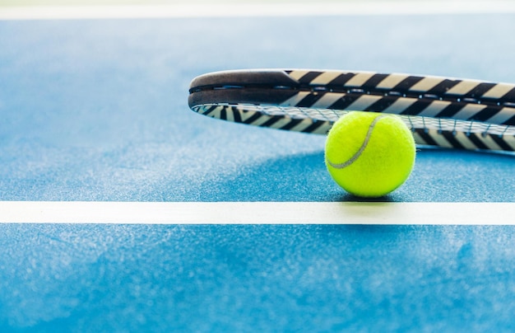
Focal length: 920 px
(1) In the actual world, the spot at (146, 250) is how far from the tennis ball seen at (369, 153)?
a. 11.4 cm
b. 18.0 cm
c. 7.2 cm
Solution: b
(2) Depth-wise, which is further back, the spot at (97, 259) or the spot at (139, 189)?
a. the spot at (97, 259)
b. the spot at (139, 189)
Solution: b
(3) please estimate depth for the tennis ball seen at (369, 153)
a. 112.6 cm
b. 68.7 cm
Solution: b
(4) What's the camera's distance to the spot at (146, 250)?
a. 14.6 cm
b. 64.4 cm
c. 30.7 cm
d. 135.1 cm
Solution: b
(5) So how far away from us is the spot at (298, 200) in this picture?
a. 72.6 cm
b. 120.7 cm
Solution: a
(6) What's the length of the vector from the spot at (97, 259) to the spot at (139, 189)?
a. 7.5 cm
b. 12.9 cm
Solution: b
